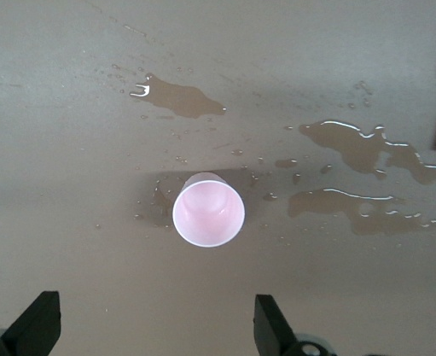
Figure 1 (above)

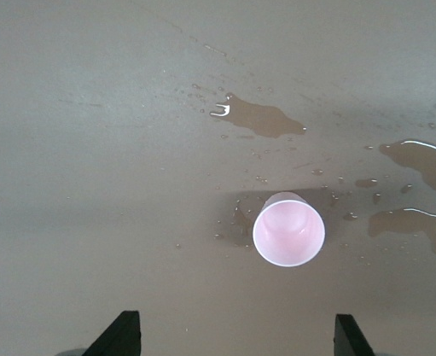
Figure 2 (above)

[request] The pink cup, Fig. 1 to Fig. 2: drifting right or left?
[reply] Right.
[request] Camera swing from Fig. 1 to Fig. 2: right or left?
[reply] Left.
